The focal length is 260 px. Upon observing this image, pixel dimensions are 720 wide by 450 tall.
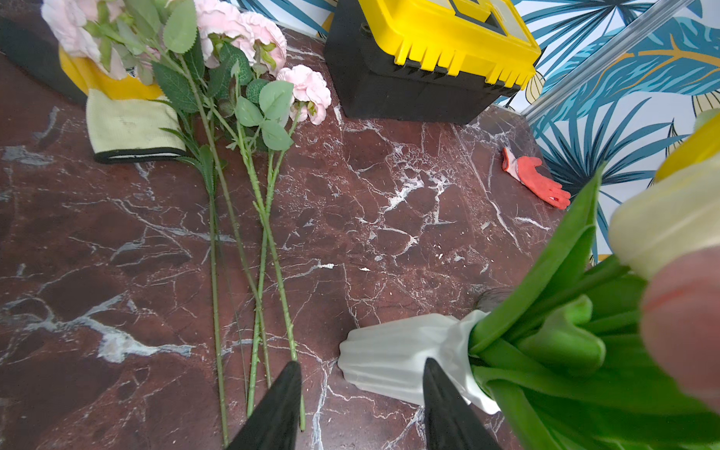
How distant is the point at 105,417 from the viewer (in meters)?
0.201

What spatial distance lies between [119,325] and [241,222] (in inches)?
5.24

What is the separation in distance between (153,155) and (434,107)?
43.7 cm

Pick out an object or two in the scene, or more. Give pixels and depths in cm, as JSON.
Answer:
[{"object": "ribbed white vase", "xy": [392, 365], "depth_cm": 20.9}, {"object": "yellow glove", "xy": [123, 124], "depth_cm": 26.4}]

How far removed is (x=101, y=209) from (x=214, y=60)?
0.608 ft

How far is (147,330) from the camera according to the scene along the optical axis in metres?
0.230

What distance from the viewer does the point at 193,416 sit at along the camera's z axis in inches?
8.80

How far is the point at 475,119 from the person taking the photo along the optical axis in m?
0.642

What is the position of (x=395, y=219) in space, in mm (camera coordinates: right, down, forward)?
(55, -8, 405)

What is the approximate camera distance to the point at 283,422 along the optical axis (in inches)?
2.91

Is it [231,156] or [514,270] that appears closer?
[231,156]

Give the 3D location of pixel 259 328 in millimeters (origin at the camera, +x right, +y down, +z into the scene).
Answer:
(-103, 98, 266)

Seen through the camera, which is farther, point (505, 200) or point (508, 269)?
point (505, 200)

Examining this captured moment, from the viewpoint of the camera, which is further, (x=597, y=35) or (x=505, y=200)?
(x=597, y=35)

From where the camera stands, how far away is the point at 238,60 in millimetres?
297

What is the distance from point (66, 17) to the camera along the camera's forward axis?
0.759 ft

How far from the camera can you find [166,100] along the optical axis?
29.3 cm

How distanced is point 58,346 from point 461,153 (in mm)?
620
